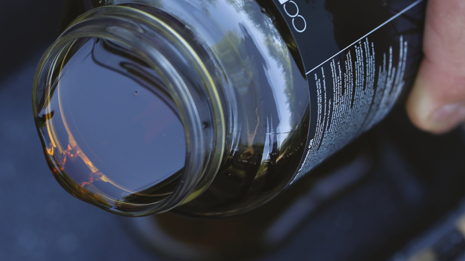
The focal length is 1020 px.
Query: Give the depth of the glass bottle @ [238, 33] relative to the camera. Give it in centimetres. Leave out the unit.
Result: 27.5
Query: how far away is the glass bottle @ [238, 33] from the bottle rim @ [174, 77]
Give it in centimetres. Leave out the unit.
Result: 2.4
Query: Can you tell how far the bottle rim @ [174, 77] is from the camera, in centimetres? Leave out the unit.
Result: 26.5
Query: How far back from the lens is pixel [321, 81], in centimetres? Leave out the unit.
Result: 28.1
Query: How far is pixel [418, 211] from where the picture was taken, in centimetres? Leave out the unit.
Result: 39.2
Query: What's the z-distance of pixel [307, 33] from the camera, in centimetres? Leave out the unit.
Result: 27.7
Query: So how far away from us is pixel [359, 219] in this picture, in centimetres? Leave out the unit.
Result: 40.1
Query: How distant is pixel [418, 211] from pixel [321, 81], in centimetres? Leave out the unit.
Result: 13.4
